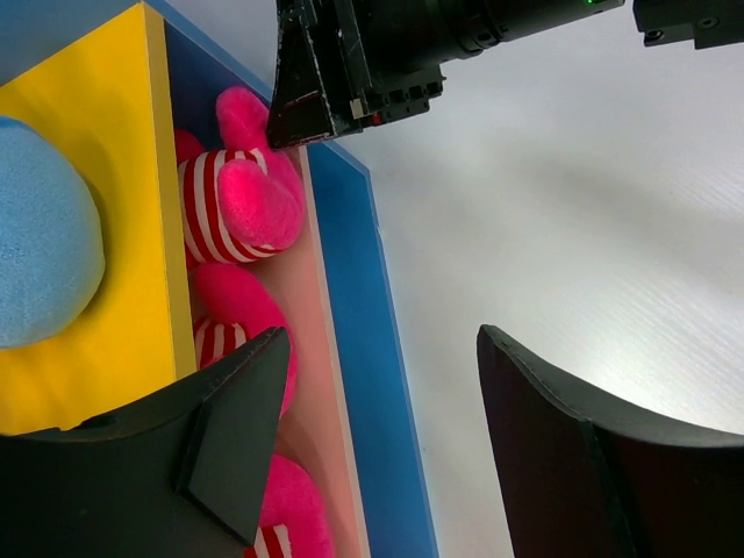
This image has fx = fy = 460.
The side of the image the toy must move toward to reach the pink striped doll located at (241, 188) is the right.
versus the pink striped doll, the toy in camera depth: closer
